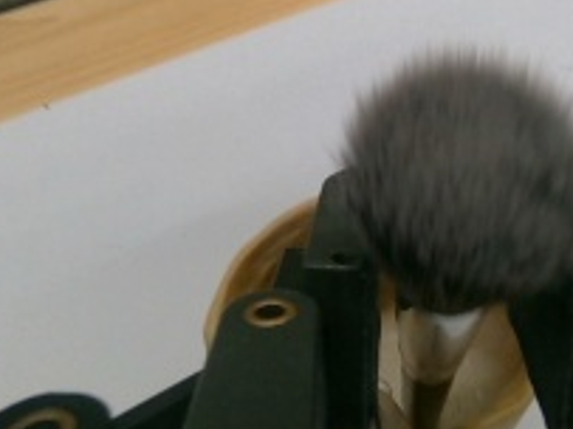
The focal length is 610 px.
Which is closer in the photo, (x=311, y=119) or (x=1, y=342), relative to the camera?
(x=1, y=342)

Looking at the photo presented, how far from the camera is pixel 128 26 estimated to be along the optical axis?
1.082 ft

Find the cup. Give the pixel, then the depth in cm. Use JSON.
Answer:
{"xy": [246, 266], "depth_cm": 13.5}

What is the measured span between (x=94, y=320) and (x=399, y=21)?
186 mm

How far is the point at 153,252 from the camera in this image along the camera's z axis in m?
0.24

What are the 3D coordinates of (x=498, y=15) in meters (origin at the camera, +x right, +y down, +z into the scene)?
(0.103, -0.097, 0.281)

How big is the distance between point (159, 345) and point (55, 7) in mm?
214

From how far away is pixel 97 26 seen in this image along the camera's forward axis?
33.2 cm

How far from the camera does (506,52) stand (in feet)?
0.88

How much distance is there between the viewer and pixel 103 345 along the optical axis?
8.75 inches

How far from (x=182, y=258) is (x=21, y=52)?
6.48 inches

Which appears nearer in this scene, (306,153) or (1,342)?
(1,342)

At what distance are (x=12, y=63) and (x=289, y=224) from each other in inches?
9.50

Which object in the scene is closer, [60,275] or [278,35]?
[60,275]

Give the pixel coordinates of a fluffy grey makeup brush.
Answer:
[472, 165]

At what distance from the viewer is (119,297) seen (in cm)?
23.1

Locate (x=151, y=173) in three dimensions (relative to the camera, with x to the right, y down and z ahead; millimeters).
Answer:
(-53, -17, 257)

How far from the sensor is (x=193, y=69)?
28.3cm

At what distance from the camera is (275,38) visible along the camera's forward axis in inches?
11.33
